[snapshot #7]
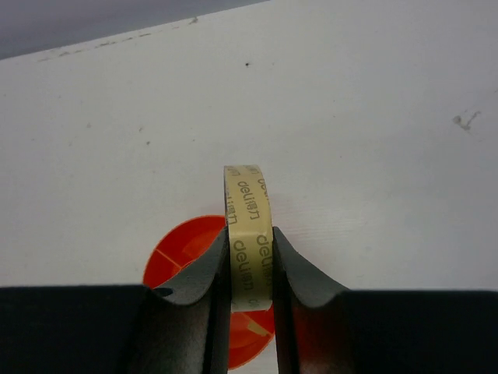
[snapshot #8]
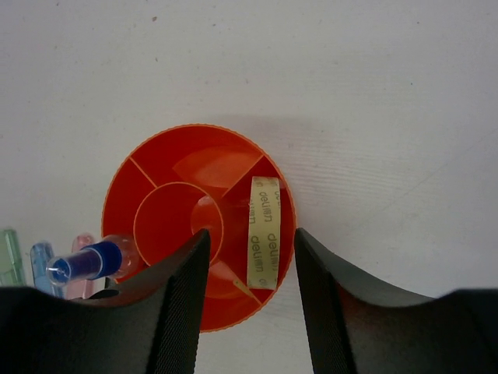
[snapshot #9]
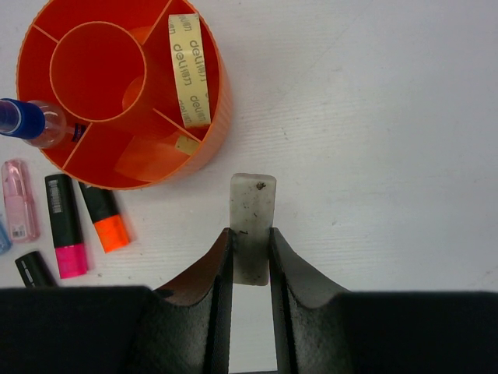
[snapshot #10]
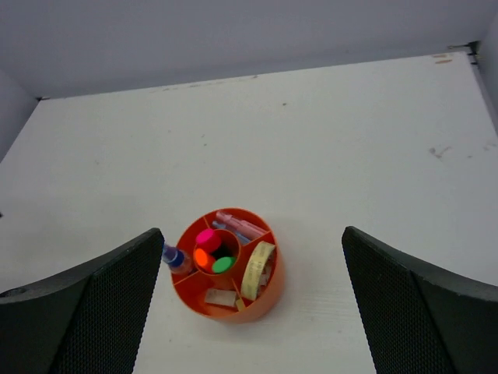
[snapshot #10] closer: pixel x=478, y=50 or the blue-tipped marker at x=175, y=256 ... The blue-tipped marker at x=175, y=256
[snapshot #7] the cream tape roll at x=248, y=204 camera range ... 129 millimetres
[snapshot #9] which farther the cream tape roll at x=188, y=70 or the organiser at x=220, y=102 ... The organiser
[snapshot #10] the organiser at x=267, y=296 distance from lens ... 385 millimetres
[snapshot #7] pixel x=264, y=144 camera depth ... 430 millimetres
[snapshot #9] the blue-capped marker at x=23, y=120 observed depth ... 176 millimetres
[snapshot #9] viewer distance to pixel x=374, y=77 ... 295 millimetres
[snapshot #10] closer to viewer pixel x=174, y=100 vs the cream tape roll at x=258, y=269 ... The cream tape roll at x=258, y=269
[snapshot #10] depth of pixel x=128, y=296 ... 111 millimetres
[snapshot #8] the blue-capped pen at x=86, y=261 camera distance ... 176 millimetres
